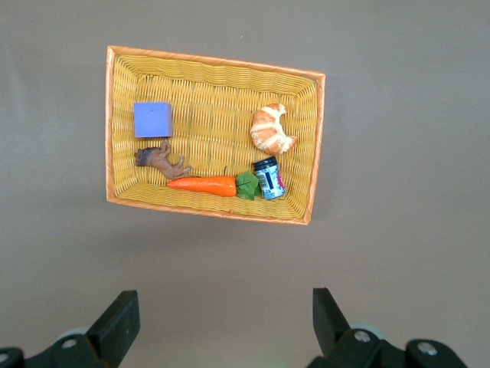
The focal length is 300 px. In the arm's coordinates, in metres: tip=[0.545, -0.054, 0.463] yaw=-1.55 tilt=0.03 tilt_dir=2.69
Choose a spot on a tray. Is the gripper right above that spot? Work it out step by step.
Tray: pixel (315, 146)
Going straight down, the gripper lands at: (241, 185)
Gap right in the picture: about 0.141 m
Gap up in the picture: about 0.074 m
Picture right, in the arm's axes = (cos(yaw), sin(yaw)) = (cos(-1.55), sin(-1.55)) = (0.021, -1.000)
Picture up, in the arm's axes = (-sin(yaw), cos(yaw)) = (1.000, 0.021)
Move = gap right * picture right + gap up * picture up = 0.141 * (0.021, -1.000) + 0.074 * (1.000, 0.021) = (0.077, -0.139) m
New position = tip + move = (0.545, -0.054) + (0.077, -0.139) = (0.622, -0.193) m
Length of the move = sqrt(0.077^2 + (-0.139)^2) = 0.159 m
Lined up (within 0.02 m)? 0.159 >= 0.02, so no
